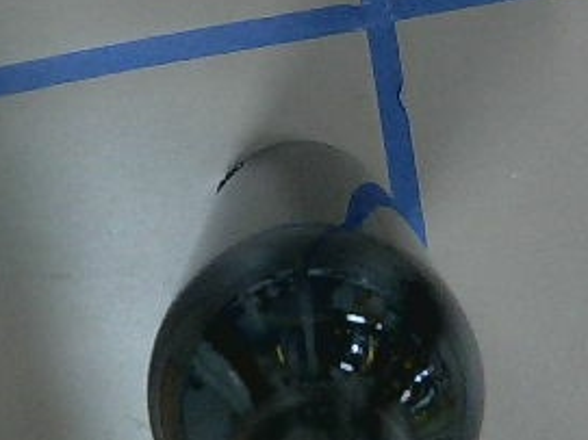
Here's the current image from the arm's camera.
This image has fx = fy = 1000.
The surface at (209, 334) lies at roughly 0.206 meters from the camera.
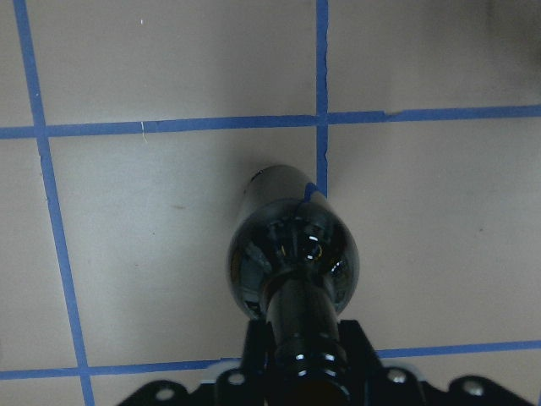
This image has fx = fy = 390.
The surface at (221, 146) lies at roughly 0.343 meters from the camera.
